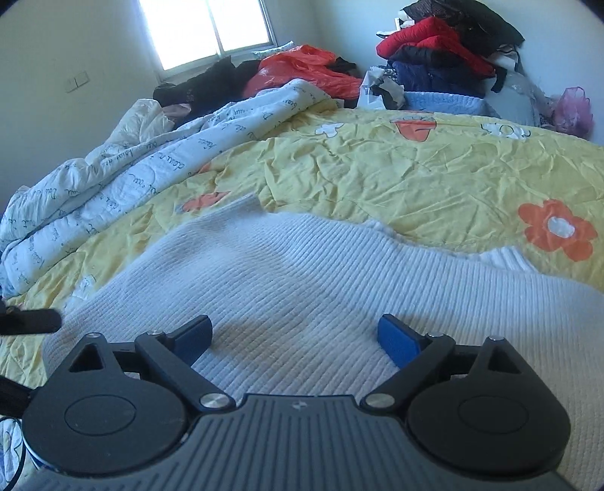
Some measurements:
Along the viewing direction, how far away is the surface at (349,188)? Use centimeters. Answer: 30.6 centimeters.
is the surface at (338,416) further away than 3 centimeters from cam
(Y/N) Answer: Y.
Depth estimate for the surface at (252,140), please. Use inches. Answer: 20.0 inches.
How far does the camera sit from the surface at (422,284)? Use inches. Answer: 6.1 inches.
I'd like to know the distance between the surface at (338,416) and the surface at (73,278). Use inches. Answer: 16.6 inches.
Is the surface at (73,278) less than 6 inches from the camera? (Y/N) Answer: N.
